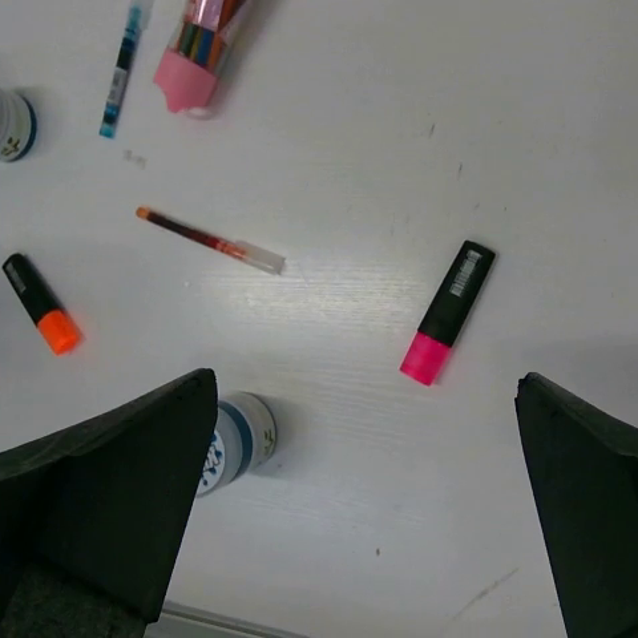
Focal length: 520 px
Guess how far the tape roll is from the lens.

0.375 m.

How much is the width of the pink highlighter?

0.027 m.

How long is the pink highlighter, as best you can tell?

0.104 m.

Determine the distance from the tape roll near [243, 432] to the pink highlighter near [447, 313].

0.169 m.

